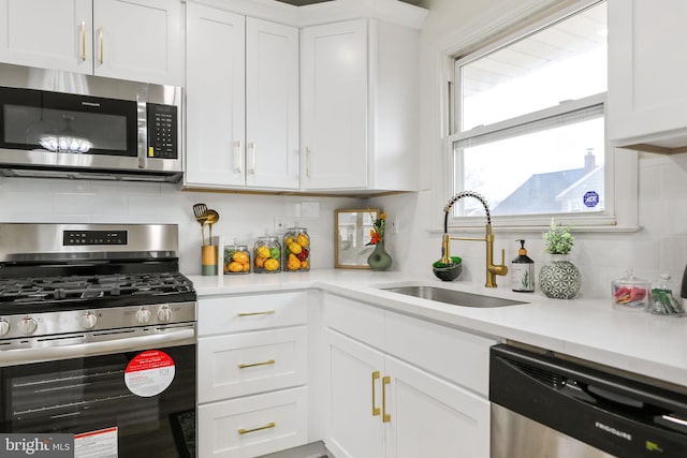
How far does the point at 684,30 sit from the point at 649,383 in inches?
33.1

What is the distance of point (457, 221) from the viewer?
222cm

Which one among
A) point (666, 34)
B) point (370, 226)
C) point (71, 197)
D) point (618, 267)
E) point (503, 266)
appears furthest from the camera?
point (370, 226)

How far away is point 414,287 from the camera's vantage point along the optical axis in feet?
6.77

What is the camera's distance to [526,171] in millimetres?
1925

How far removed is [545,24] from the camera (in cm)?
181

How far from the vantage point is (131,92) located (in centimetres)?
199

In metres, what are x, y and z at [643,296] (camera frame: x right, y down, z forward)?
(0.90, 0.20, 1.27)

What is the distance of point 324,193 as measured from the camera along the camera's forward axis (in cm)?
267

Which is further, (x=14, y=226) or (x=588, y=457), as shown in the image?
(x=14, y=226)

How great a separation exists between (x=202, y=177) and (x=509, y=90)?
62.0 inches

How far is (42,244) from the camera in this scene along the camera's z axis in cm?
207

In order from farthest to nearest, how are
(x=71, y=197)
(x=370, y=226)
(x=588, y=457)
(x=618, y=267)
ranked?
(x=370, y=226)
(x=71, y=197)
(x=618, y=267)
(x=588, y=457)

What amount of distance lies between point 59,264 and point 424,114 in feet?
6.86

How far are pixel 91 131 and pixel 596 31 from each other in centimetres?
217

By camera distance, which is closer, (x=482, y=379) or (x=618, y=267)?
(x=482, y=379)

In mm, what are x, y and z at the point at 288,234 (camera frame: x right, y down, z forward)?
(-348, 34, 2664)

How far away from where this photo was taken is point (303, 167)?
244 cm

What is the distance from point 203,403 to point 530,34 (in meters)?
2.20

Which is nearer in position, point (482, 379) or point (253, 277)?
point (482, 379)

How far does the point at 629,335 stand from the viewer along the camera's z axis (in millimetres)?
989

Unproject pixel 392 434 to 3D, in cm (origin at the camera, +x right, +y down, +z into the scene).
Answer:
(18, 75, 155)

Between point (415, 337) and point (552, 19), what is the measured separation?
1447 mm
